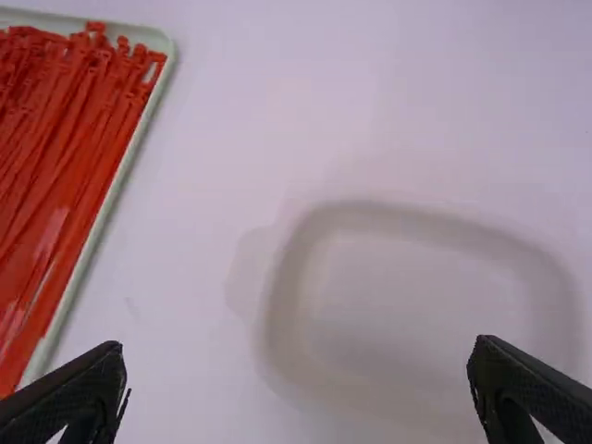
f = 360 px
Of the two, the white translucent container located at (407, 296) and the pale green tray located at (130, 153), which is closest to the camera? the white translucent container
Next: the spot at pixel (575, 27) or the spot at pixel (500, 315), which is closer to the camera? the spot at pixel (500, 315)
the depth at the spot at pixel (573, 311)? approximately 213 mm
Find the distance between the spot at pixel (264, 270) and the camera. approximately 276 mm
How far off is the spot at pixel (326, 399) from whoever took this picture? approximately 245 mm
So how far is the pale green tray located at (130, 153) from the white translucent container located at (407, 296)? approximately 254 mm
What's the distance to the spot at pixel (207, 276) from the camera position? approximately 280 mm
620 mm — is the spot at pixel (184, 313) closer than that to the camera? yes
